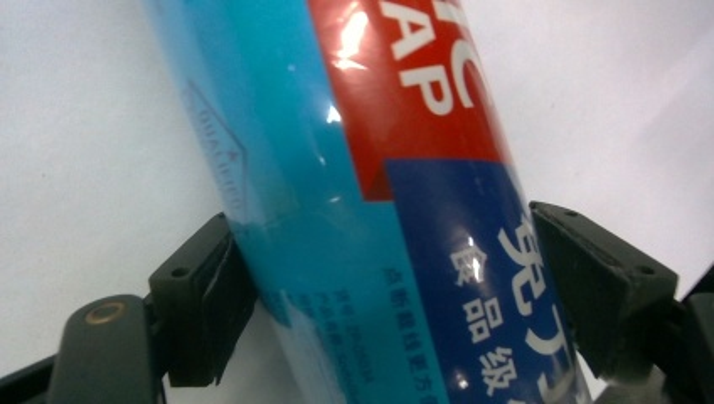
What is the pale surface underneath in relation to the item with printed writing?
It is beneath the item

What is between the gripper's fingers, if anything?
A shiny blue and red wrapped roll

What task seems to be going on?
Grasping a packaged product

Report the depth difference of the surface at (147, 56) with respect to the surface at (130, 325).
0.036 metres

